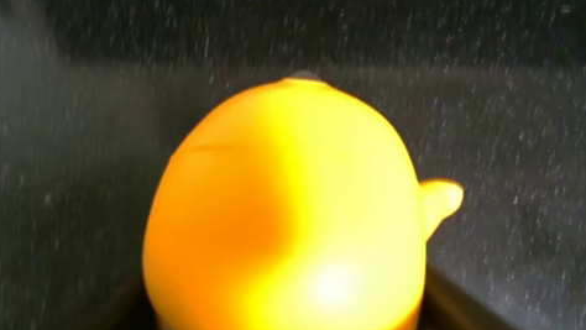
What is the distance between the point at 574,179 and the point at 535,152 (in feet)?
0.070

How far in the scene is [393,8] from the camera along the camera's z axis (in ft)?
0.808

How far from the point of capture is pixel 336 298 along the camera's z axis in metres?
0.068

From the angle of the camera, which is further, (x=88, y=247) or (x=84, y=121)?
(x=84, y=121)

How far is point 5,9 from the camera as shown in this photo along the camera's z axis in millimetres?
253

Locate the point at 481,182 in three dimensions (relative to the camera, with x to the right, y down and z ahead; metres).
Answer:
(0.095, 0.009, 0.211)

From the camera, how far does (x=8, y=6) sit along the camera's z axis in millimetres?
253

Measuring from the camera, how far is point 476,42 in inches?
9.35

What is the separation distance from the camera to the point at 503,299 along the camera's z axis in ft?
0.634

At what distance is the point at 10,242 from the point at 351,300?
0.209 metres

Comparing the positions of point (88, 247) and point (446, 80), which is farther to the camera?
point (446, 80)

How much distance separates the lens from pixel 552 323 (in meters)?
0.190

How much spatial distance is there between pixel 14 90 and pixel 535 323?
0.308m

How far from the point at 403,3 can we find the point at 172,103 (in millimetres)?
151

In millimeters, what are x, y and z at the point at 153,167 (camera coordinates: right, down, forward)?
(-77, 1, 215)

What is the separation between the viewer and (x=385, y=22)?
0.798 feet

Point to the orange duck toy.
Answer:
[287, 246]
